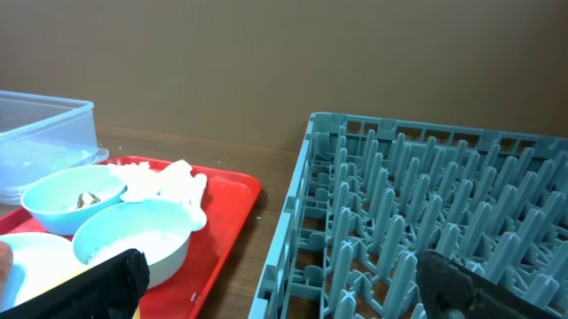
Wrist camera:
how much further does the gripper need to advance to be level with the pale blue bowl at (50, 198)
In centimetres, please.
25.4 centimetres.
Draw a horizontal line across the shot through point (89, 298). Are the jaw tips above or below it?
Above.
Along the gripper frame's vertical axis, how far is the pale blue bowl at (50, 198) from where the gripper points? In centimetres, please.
Down: 13.7 centimetres.
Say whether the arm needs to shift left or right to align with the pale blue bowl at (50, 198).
Left.
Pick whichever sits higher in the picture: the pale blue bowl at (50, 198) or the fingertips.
The pale blue bowl at (50, 198).
